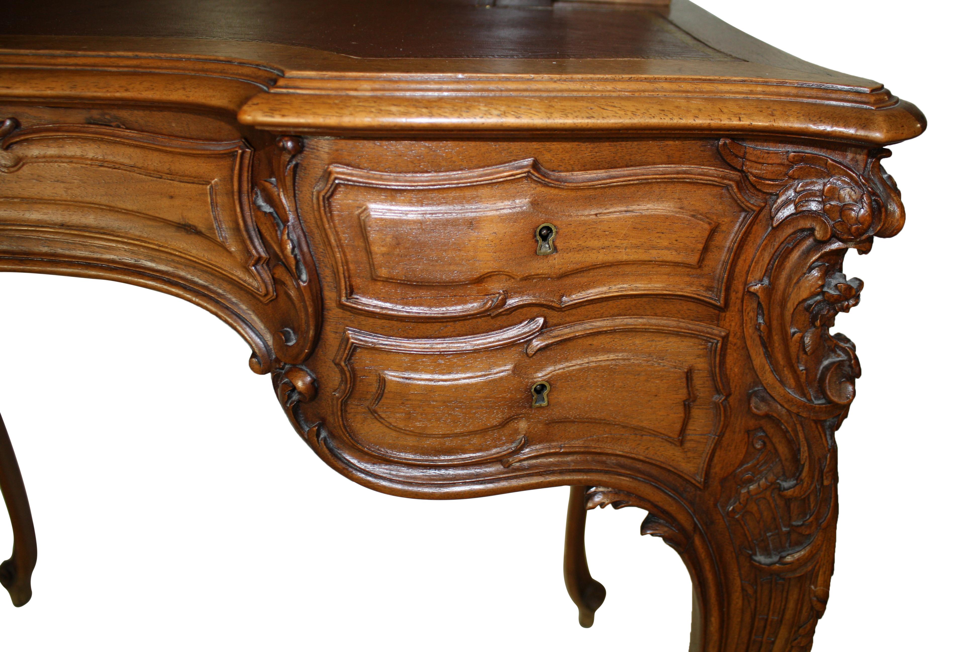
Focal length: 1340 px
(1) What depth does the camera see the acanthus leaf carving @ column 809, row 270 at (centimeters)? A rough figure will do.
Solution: 111
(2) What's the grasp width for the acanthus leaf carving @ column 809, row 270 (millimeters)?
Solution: 92
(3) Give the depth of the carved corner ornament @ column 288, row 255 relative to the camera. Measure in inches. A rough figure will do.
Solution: 43
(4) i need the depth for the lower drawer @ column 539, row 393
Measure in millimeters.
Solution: 1155
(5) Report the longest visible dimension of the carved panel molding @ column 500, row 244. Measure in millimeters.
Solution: 337
